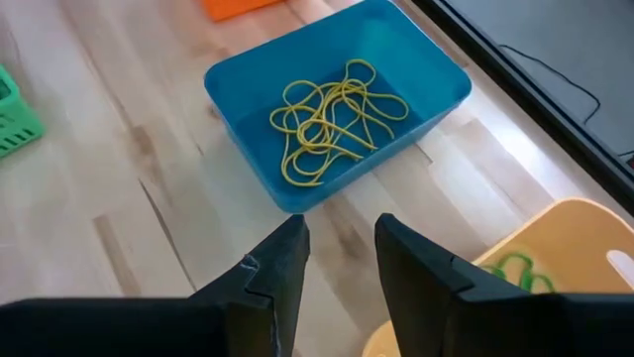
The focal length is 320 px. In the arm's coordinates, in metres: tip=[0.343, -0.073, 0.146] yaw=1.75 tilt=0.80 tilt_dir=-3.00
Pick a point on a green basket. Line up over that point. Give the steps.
Green basket: at (23, 129)
Going straight down, the gripper lands at: (320, 285)
Offset right in the picture: about -0.243 m
Offset up in the picture: about 0.113 m
Picture right, in the arm's axes = (cos(yaw), sin(yaw)) = (cos(1.75), sin(1.75)) = (-0.178, 0.984)
Picture up, in the arm's axes = (-sin(yaw), cos(yaw)) = (-0.984, -0.178)
Move = offset right * picture right + offset up * picture up = -0.243 * (-0.178, 0.984) + 0.113 * (-0.984, -0.178) = (-0.068, -0.259) m
Target = tip + move = (0.343, -0.073) + (-0.068, -0.259) = (0.275, -0.332) m
Length of the move = sqrt((-0.068)^2 + (-0.259)^2) = 0.268 m
Lined up before the move (within 0.02 m)? 0.268 >= 0.02, so no
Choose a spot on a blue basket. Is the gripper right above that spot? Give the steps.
Blue basket: at (369, 33)
Going straight down, the gripper lands at: (320, 285)
Offset right in the picture: about 0.046 m
Offset up in the picture: about 0.231 m
Picture right, in the arm's axes = (cos(yaw), sin(yaw)) = (cos(1.75), sin(1.75)) = (-0.178, 0.984)
Picture up, in the arm's axes = (-sin(yaw), cos(yaw)) = (-0.984, -0.178)
Move = offset right * picture right + offset up * picture up = 0.046 * (-0.178, 0.984) + 0.231 * (-0.984, -0.178) = (-0.235, 0.004) m
Target = tip + move = (0.343, -0.073) + (-0.235, 0.004) = (0.108, -0.069) m
Length of the move = sqrt((-0.235)^2 + 0.004^2) = 0.235 m
Lined up (within 0.02 m)? 0.235 >= 0.02, so no
